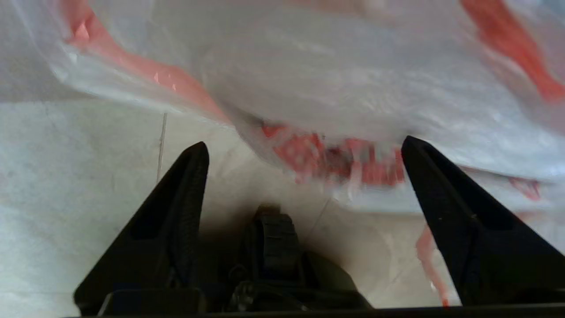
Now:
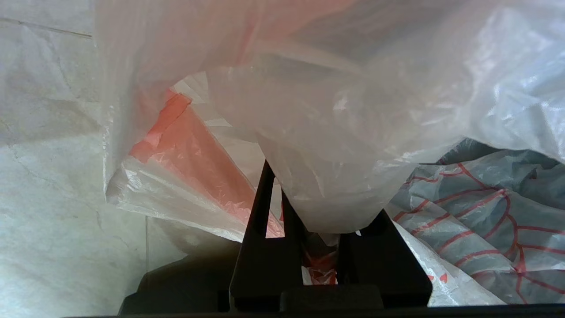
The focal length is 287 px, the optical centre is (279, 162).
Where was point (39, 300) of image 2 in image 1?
[45, 260]
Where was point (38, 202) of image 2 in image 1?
[60, 159]
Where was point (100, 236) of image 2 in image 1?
[112, 200]
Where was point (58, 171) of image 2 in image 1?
[83, 131]
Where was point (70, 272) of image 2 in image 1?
[78, 234]
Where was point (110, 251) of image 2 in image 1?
[119, 217]
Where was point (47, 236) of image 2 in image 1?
[63, 195]
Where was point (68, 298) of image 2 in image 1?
[72, 262]
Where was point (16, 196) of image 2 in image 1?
[41, 151]
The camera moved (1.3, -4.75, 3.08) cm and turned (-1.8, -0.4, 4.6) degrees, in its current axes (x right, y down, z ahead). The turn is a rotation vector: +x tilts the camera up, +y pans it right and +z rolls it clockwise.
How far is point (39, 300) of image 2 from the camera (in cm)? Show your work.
In image 1: (45, 260)
Lens distortion: small
Without the rotation = (45, 260) rotated by (1.8, 0.4, -4.6) degrees = (59, 268)
Disparity in y = 268 - 300 = -32 px
Pixels from centre = 268 - 162 = 106 px
Depth = (focal length × move down - pixels from centre × move ahead) / disparity = (287 × (-4.75) - 106 × 3.08) / (-32) = (-1363.25 - 326.48) / (-32) = -1689.73 / (-32) = 52.8 cm
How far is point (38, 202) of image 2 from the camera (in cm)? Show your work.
In image 1: (60, 159)
Lens distortion: small
Without the rotation = (60, 159) rotated by (1.8, 0.4, -4.6) degrees = (63, 167)
Disparity in y = 167 - 202 = -35 px
Pixels from centre = 167 - 162 = 5 px
Depth = (focal length × move down - pixels from centre × move ahead) / disparity = (287 × (-4.75) - 5 × 3.08) / (-35) = (-1363.25 - 15.4) / (-35) = -1378.65 / (-35) = 39.4 cm
